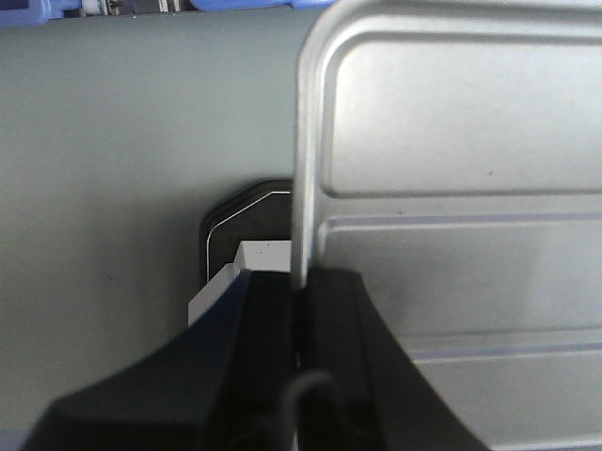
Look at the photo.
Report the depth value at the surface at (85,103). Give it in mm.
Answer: The camera is 887 millimetres from the surface at (85,103).
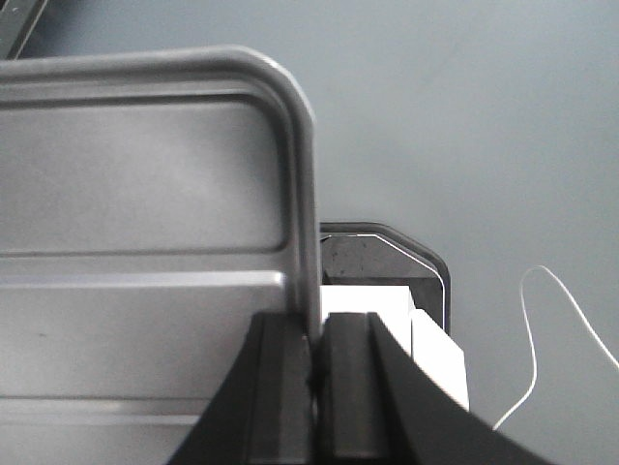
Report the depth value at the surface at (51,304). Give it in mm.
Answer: The camera is 115 millimetres from the surface at (51,304).
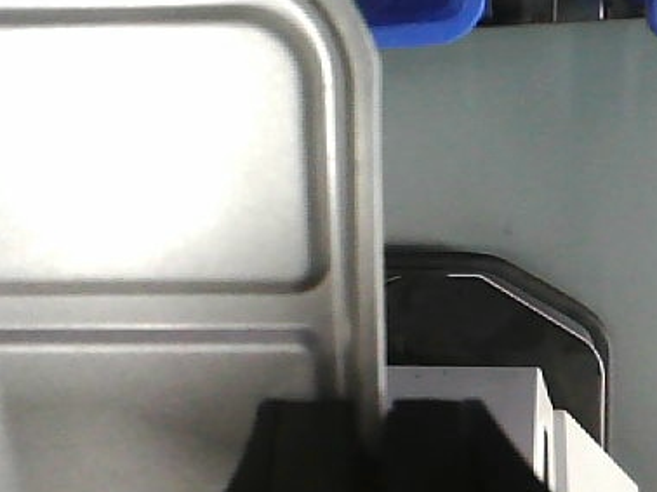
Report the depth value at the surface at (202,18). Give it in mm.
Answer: The camera is 104 millimetres from the surface at (202,18).
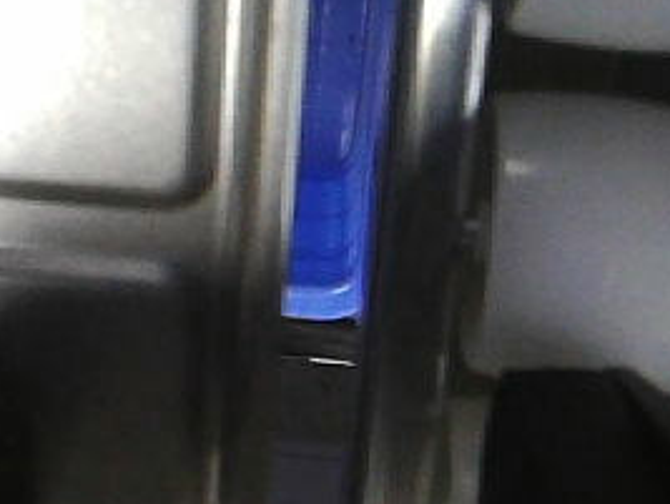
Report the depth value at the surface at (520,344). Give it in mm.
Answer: The camera is 115 millimetres from the surface at (520,344).
